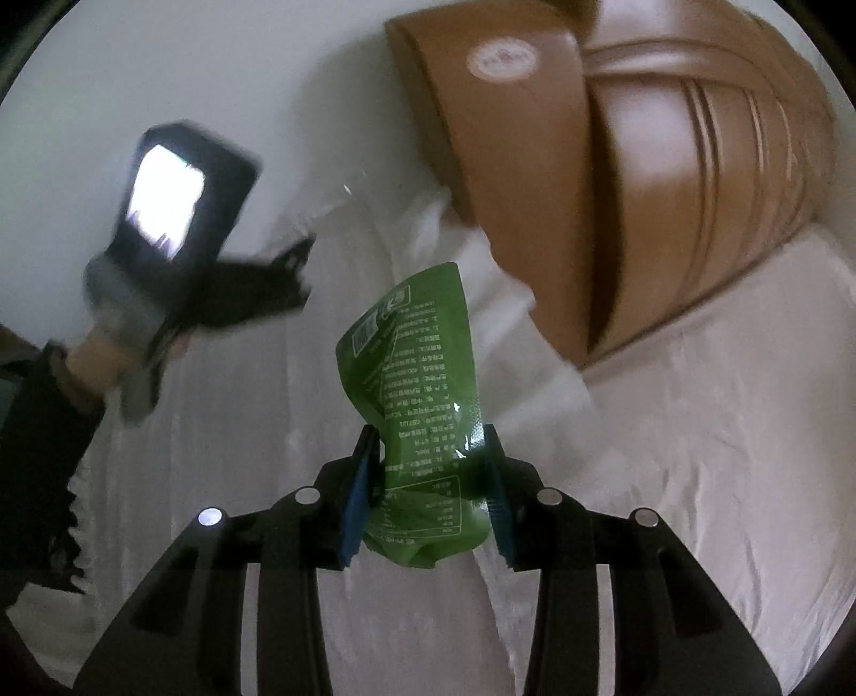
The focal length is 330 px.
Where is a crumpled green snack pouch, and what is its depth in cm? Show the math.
Position in the image: (415, 375)
Opposite edges: (371, 425), (479, 409)
Span in the image = √((479 - 371)² + (425 - 409)²) = 109 px
Physical span ≈ 4.0 cm
Depth = focal length × physical span / span in the image = 330 × 4.0 / 109 = 12.1 cm
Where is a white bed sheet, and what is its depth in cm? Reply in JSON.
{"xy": [696, 455], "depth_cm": 36.7}
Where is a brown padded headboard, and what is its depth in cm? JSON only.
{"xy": [642, 188], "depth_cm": 22.4}
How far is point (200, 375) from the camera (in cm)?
26.6
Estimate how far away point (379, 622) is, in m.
0.14
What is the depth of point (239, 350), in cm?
26.3
